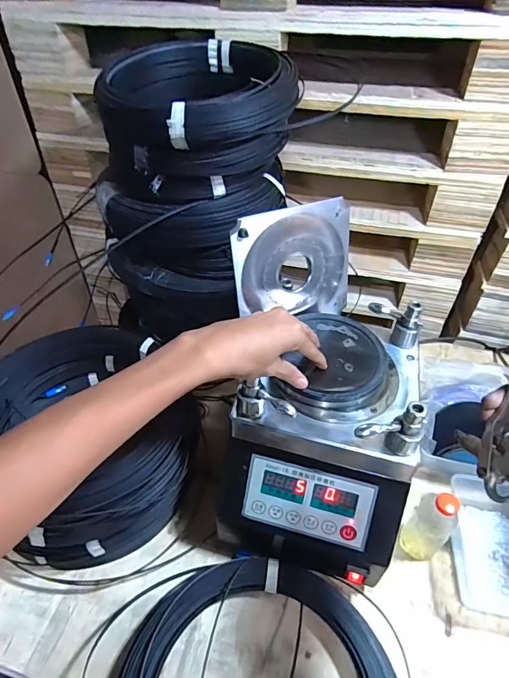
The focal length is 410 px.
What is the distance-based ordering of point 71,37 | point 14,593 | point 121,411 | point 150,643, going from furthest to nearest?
1. point 71,37
2. point 14,593
3. point 150,643
4. point 121,411

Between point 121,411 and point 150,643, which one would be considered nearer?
point 121,411

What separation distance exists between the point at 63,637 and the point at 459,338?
98.8 centimetres

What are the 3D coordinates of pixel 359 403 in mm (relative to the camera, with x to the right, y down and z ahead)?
(124, 76, 479)

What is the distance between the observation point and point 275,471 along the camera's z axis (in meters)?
0.49

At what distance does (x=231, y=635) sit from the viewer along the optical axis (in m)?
0.51

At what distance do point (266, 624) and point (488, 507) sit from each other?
0.38m

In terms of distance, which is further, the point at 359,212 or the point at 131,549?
the point at 359,212

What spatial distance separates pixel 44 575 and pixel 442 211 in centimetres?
94.3

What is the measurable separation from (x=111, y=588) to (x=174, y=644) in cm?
11.5

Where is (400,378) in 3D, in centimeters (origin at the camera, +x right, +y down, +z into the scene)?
(18.7, 5.1, 52.0)

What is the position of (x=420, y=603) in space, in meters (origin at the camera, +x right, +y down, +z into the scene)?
(0.223, 0.357, 0.546)

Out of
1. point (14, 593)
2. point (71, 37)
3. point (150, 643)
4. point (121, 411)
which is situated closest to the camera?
point (121, 411)

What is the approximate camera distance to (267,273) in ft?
1.73

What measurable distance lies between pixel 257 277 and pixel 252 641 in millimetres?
459

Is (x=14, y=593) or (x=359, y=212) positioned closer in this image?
(x=14, y=593)

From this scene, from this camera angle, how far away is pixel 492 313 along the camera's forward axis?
3.108ft

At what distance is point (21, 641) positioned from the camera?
19.88 inches

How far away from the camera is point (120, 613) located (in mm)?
523

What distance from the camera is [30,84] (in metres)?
0.90

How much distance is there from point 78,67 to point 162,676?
1.11 metres

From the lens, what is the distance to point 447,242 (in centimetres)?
89.7

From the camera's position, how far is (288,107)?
617mm
